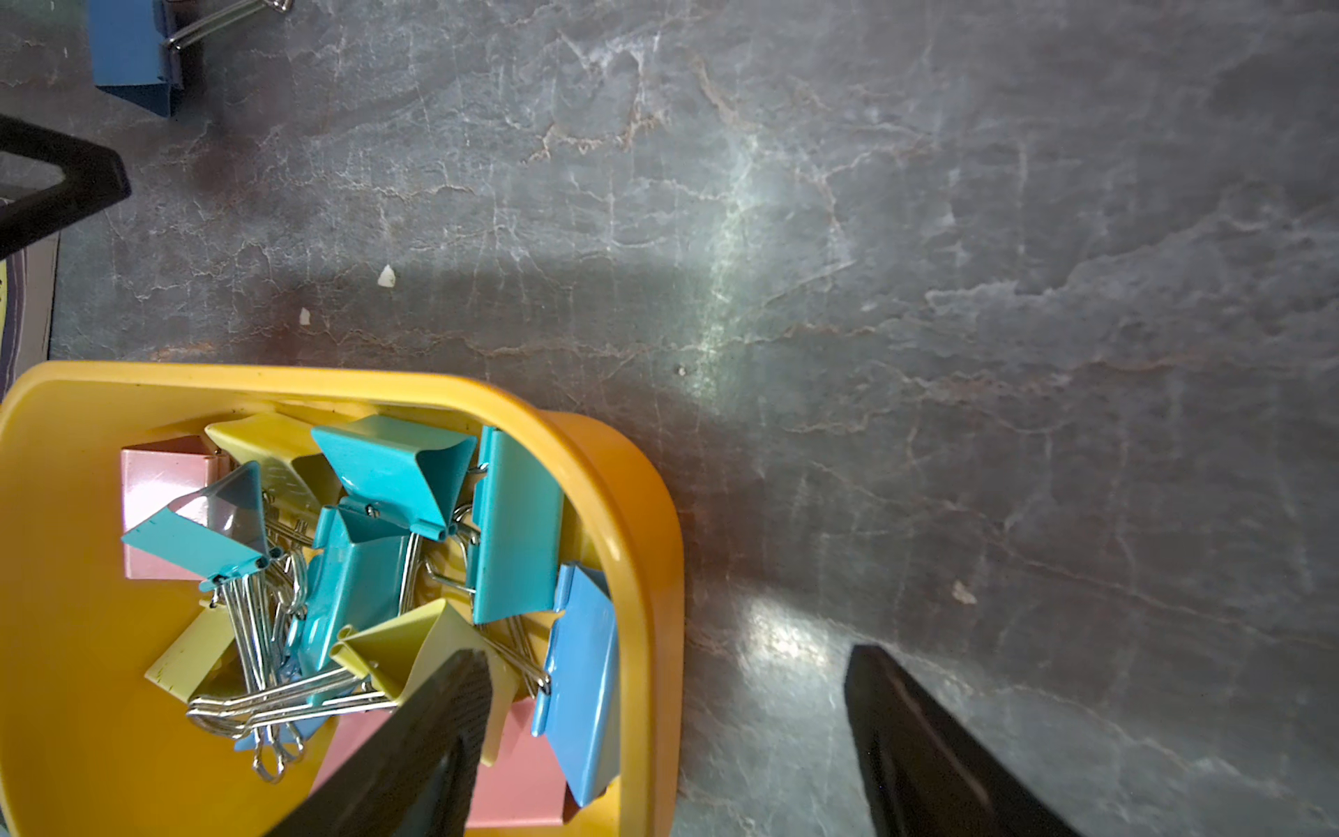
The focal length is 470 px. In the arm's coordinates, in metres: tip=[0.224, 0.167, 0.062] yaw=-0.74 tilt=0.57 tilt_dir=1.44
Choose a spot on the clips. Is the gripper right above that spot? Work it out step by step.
Clips: at (390, 471)
Where the gripper would land: (663, 681)
Error right in the image ≈ -0.099 m
Error up in the image ≈ 0.033 m
Image right, in the arm's axes = (cos(yaw), sin(yaw)) = (cos(-0.74), sin(-0.74)) = (0.738, -0.674)
Image up, in the arm's axes = (-sin(yaw), cos(yaw)) = (0.674, 0.738)
Move = error right × image right + error up × image up = -0.099 × (0.738, -0.674) + 0.033 × (0.674, 0.738) = (-0.051, 0.091) m
Goal = tip + move = (0.224, 0.167) + (-0.051, 0.091) = (0.173, 0.258) m
Length of the move = √((-0.051)² + 0.091²) = 0.104 m
Lined up (within 0.02 m)? 0.104 ≥ 0.02, so no
